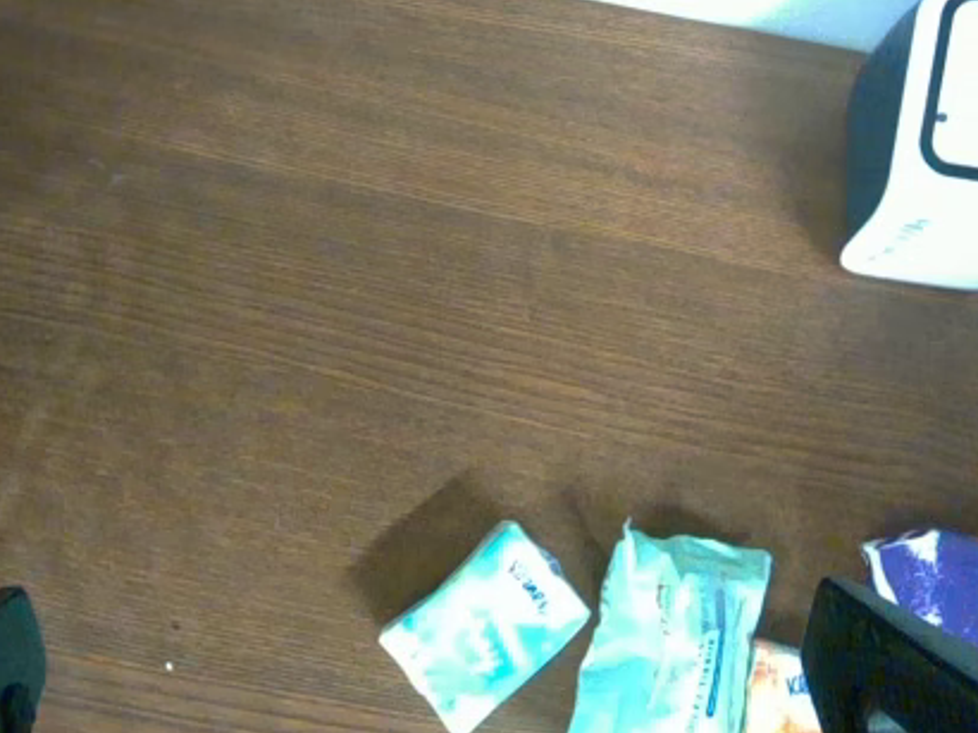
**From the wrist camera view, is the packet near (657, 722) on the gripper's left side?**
No.

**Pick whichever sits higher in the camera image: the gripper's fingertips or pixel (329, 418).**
Pixel (329, 418).

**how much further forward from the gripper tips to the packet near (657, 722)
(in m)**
0.136

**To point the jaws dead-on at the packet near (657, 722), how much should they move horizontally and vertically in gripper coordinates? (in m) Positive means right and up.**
(0.090, -0.189)

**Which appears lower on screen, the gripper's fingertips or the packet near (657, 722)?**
The packet near (657, 722).

